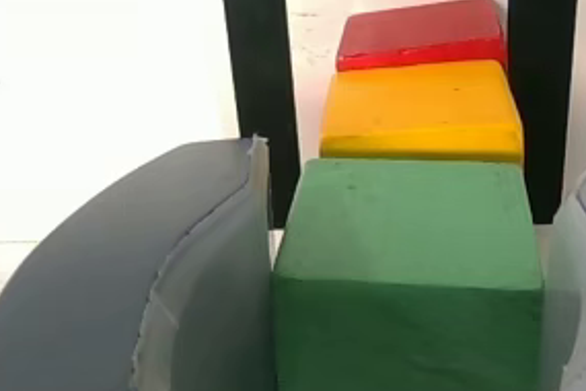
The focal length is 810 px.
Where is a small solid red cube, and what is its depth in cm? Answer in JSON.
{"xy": [463, 27], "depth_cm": 19.8}
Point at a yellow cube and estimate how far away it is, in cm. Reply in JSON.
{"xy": [449, 110], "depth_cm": 16.5}
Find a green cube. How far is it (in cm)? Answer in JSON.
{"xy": [408, 285], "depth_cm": 11.7}
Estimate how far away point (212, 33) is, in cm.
23.6
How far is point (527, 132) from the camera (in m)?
0.24
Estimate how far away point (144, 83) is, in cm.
24.7
